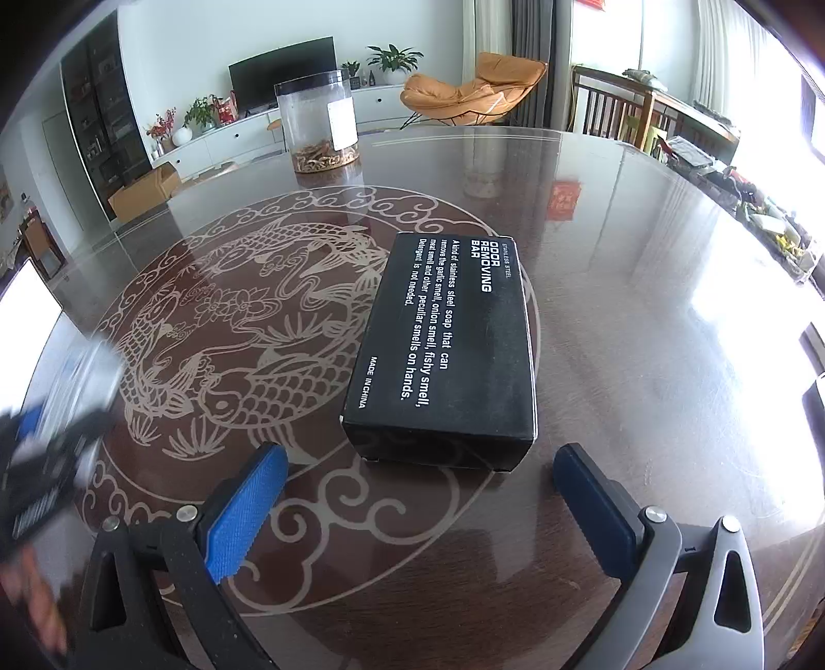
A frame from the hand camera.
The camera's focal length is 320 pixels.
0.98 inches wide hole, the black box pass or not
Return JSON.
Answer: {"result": false}
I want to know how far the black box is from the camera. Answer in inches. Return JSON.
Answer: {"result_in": 3.7}
